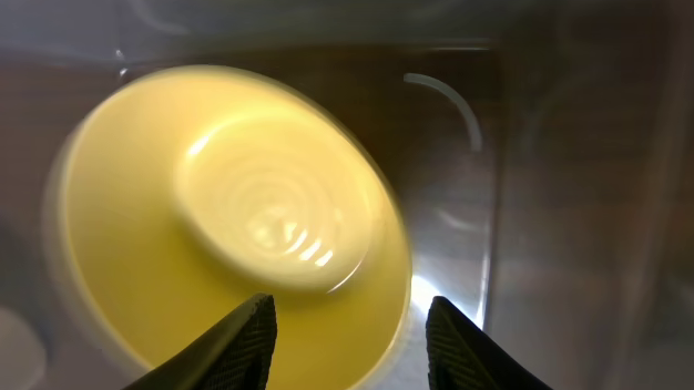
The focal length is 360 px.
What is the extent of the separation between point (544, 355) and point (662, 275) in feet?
0.181

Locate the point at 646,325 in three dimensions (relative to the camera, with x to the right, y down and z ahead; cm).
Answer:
(11.8, 5.1, 14.1)

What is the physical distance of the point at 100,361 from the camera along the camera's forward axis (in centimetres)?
22.7

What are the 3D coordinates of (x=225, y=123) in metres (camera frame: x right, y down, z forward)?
(-0.048, -0.028, 0.142)

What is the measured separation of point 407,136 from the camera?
0.139 meters

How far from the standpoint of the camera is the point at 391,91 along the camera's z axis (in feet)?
0.444

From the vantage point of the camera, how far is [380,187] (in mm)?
139

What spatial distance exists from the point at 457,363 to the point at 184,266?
12.8 centimetres

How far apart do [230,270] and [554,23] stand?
0.517ft

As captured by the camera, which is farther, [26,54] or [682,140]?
[26,54]

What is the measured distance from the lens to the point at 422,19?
125 mm

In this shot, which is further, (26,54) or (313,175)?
(26,54)

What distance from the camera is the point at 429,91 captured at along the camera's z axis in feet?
0.433

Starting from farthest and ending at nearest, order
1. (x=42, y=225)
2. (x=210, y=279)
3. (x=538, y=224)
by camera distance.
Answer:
1. (x=42, y=225)
2. (x=210, y=279)
3. (x=538, y=224)

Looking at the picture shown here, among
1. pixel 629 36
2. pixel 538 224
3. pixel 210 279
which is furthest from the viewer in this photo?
pixel 210 279

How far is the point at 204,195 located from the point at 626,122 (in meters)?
0.161

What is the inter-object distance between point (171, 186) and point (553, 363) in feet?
0.592

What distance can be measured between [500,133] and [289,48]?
0.086m

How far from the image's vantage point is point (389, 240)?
142 mm

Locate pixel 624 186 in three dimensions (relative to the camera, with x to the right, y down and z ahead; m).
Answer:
(0.099, -0.003, 0.127)

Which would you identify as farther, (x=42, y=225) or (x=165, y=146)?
(x=42, y=225)

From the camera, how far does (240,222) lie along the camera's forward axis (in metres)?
0.156

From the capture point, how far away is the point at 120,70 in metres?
0.159
